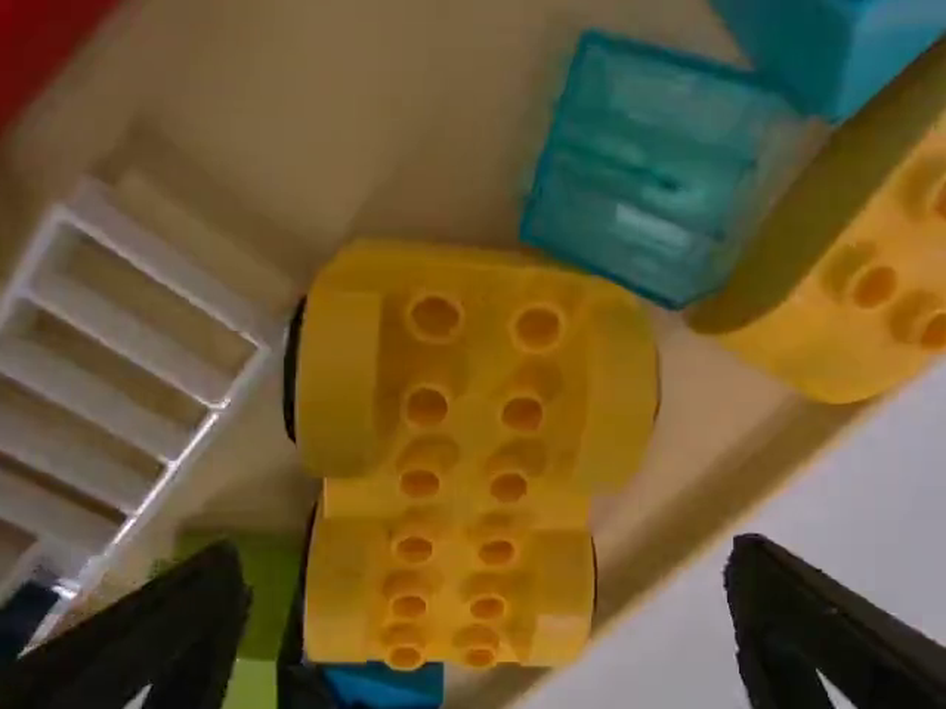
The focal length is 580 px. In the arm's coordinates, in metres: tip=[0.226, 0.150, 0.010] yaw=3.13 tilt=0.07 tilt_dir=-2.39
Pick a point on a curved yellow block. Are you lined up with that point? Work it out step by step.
Curved yellow block: at (872, 281)
Going straight down, the gripper lands at: (484, 507)
Error right in the image ≈ 0.065 m
Error up in the image ≈ 0.042 m
Image right, in the arm's axes = (cos(yaw), sin(yaw)) = (cos(3.13), sin(3.13)) = (-1.000, 0.012)
Image up, in the arm's axes = (-sin(yaw), cos(yaw)) = (-0.012, -1.000)
Move = error right × image right + error up × image up = 0.065 × (-1.000, 0.012) + 0.042 × (-0.012, -1.000) = (-0.066, -0.041) m
Target = tip + move = (0.226, 0.150) + (-0.066, -0.041) = (0.160, 0.109) m
Length of the move = √((-0.066)² + (-0.041)²) = 0.078 m
Lined up (within 0.02 m)? 0.078 ≥ 0.02, so no
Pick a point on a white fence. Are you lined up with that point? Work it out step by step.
White fence: at (127, 334)
Going straight down, the gripper lands at: (484, 507)
Error right in the image ≈ -0.063 m
Error up in the image ≈ 0.033 m
Image right, in the arm's axes = (cos(yaw), sin(yaw)) = (cos(3.13), sin(3.13)) = (-1.000, 0.012)
Image up, in the arm's axes = (-sin(yaw), cos(yaw)) = (-0.012, -1.000)
Move = error right × image right + error up × image up = -0.063 × (-1.000, 0.012) + 0.033 × (-0.012, -1.000) = (0.063, -0.034) m
Target = tip + move = (0.226, 0.150) + (0.063, -0.034) = (0.289, 0.116) m
Length of the move = √(0.063² + (-0.034)²) = 0.072 m
Lined up (within 0.02 m)? 0.072 ≥ 0.02, so no
